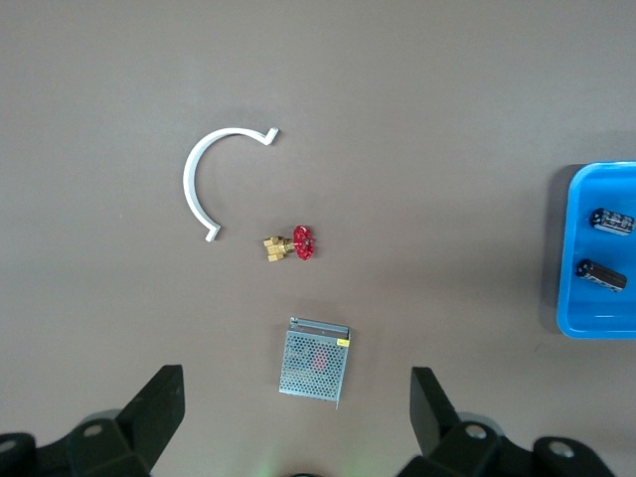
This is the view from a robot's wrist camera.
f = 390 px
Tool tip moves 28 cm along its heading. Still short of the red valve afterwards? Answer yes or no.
Yes
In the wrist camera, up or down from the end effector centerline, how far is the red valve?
3.0 cm up
